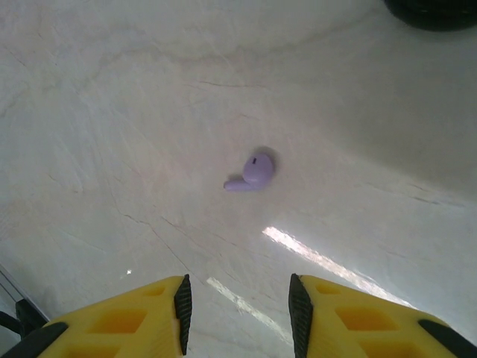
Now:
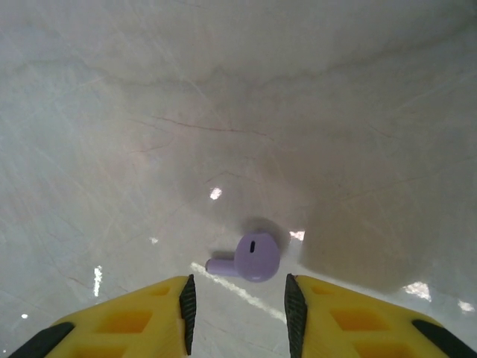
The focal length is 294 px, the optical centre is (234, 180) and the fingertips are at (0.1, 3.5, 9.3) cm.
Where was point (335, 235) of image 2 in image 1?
[308, 152]
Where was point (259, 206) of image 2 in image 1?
[261, 137]
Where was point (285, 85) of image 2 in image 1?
[277, 53]
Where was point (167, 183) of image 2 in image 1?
[203, 127]
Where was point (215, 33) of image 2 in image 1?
[238, 25]
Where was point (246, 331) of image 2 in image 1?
[249, 241]
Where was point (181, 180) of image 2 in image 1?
[212, 124]
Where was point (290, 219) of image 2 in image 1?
[280, 144]
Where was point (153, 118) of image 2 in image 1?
[198, 82]
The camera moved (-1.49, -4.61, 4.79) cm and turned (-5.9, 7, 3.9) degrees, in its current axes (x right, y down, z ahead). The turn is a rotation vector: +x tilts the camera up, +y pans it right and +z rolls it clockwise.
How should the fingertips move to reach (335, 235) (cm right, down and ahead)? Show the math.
Same point in image 1: (308, 152)
Lens distortion: small
With the camera's turn undone = (308, 152) rotated by (5.9, -7, -3.9) degrees = (269, 118)
Disparity in y = 118 - 235 = -117 px
Pixels from centre = 118 - 180 = -62 px
Depth = (focal length × move down - pixels from centre × move ahead) / disparity = (294 × (-4.61) - (-62) × 4.79) / (-117) = (-1355.34 - (-296.98)) / (-117) = -1058.36 / (-117) = 9.0 cm
Right of the camera = (x - centre x) × depth / focal length = (335 - 234) × 9.0 / 294 = 3.1 cm
Down from the camera = (y - centre y) × depth / focal length = (235 - 180) × 9.0 / 294 = 1.7 cm
Offset = (right, down, depth) - fingertips = (3.1, 1.7, 9.0) - (0.1, 3.5, 9.3) = (3.0, -1.8, -0.3) cm
Would closing now pinch that exact spot? maybe
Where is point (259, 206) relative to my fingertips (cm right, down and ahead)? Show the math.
Same point in image 1: (261, 137)
Lens distortion: small
With the camera's turn undone = (261, 137) rotated by (5.9, -7, -3.9) degrees = (221, 105)
Disparity in y = 105 - 206 = -101 px
Pixels from centre = 105 - 180 = -75 px
Depth = (focal length × move down - pixels from centre × move ahead) / disparity = (294 × (-4.61) - (-75) × 4.79) / (-101) = (-1355.34 - (-359.25)) / (-101) = -996.09 / (-101) = 9.9 cm
Right of the camera = (x - centre x) × depth / focal length = (259 - 234) × 9.9 / 294 = 0.8 cm
Down from the camera = (y - centre y) × depth / focal length = (206 - 180) × 9.9 / 294 = 0.9 cm
Offset = (right, down, depth) - fingertips = (0.8, 0.9, 9.9) - (0.1, 3.5, 9.3) = (0.7, -2.6, 0.6) cm
Would closing now pinch that exact spot? no
